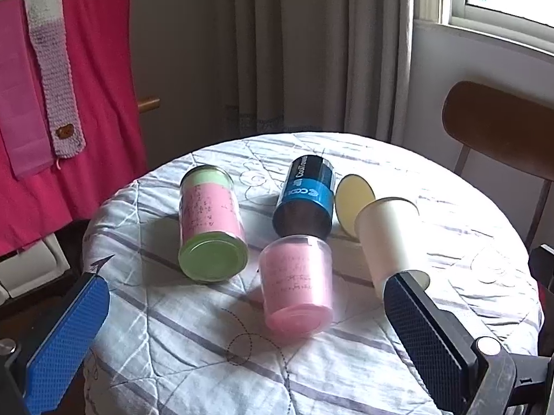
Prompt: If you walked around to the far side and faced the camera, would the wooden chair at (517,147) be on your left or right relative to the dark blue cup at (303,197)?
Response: left

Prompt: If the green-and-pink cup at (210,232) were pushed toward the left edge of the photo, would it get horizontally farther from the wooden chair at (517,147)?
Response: yes

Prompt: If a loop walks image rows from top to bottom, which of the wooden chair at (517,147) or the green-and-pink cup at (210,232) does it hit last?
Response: the green-and-pink cup

